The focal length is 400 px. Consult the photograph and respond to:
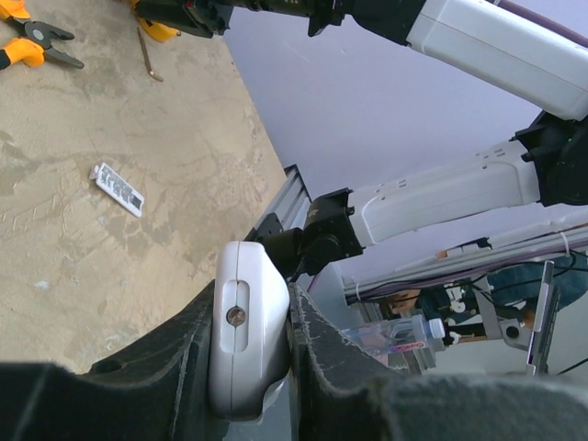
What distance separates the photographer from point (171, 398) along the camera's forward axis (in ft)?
0.21

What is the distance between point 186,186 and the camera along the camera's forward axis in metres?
0.44

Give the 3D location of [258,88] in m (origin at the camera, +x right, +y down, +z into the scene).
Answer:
(-0.067, -0.247, 0.739)

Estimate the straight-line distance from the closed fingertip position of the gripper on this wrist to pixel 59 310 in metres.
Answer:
0.19

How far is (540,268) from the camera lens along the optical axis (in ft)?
2.52

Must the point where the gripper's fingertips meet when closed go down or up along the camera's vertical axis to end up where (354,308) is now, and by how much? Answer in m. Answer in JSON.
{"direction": "down", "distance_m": 0.169}

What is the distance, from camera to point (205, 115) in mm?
528

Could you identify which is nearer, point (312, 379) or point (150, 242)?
point (312, 379)

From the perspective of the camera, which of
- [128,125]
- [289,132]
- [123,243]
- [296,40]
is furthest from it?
[289,132]

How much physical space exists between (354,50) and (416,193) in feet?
1.17

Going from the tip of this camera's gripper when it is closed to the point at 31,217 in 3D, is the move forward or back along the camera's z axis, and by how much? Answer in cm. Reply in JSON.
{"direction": "forward", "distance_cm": 11.4}

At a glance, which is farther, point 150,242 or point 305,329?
point 150,242

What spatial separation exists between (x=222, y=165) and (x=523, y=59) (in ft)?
1.16

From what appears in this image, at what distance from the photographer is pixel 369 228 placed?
18.16 inches

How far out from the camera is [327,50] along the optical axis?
2.251ft

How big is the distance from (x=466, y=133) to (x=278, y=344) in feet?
2.27

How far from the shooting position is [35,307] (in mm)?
246

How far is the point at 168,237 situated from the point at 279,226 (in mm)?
265

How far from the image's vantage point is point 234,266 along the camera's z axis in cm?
10.8

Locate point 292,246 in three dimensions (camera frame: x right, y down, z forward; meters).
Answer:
(-0.002, 0.033, 0.503)

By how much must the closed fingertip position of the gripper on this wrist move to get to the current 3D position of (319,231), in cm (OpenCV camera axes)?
(4.3, -1.3, 32.4)

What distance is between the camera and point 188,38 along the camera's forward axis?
54.9 centimetres

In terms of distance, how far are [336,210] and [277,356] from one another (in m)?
0.38

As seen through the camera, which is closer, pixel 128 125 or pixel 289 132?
pixel 128 125

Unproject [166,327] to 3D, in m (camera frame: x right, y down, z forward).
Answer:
(-0.031, 0.026, 0.096)

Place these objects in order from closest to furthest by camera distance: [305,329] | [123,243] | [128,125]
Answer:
[305,329] → [123,243] → [128,125]

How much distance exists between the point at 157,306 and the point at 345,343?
11.48 inches
